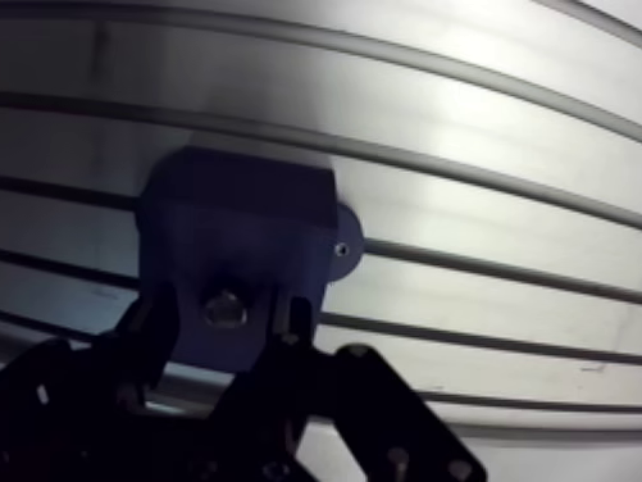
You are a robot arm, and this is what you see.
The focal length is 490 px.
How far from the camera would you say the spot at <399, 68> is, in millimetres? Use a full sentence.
The spot at <399, 68> lies at roughly 218 mm from the camera.

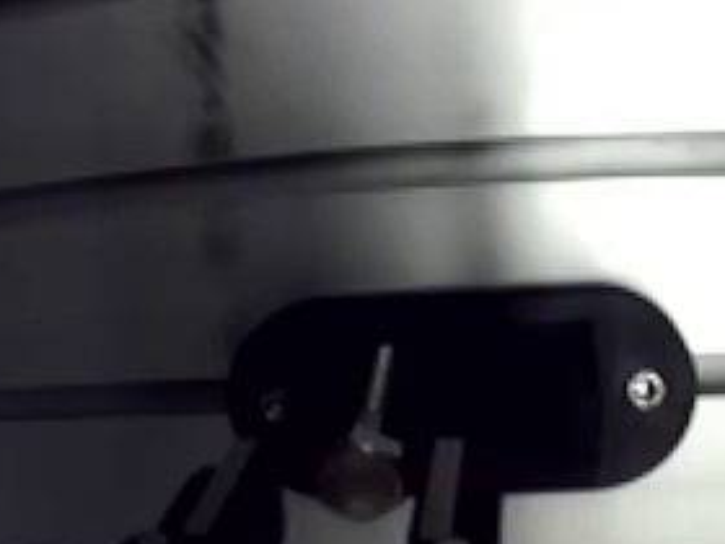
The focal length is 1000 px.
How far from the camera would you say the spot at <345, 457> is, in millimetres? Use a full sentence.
The spot at <345, 457> lies at roughly 176 mm from the camera.

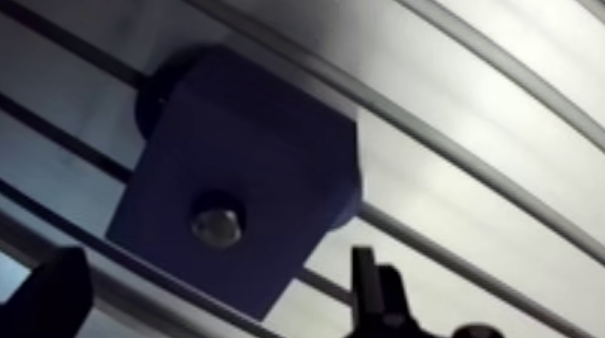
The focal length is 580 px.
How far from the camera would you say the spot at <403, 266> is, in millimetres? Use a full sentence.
The spot at <403, 266> lies at roughly 300 mm from the camera.

